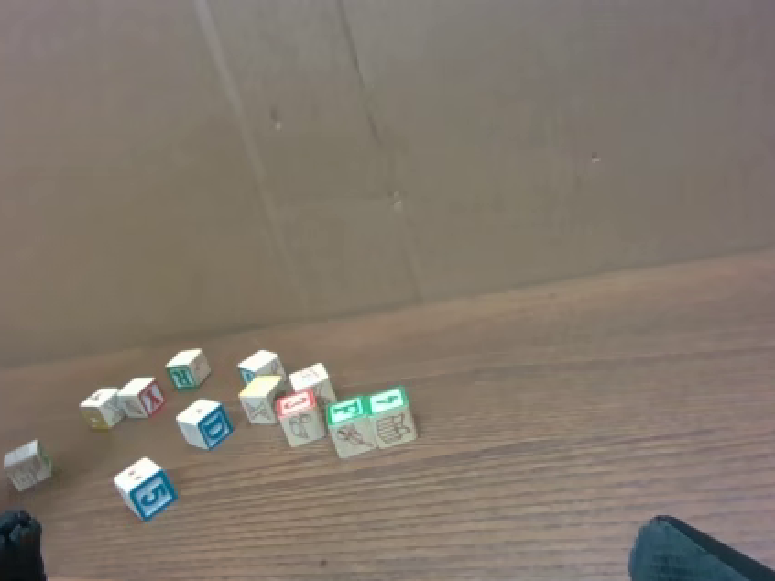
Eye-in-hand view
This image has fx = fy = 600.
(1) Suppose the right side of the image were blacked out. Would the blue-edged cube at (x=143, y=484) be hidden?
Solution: No.
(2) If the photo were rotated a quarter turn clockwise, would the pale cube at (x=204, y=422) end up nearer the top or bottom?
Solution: Top.
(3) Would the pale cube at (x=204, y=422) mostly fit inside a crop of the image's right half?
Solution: No.
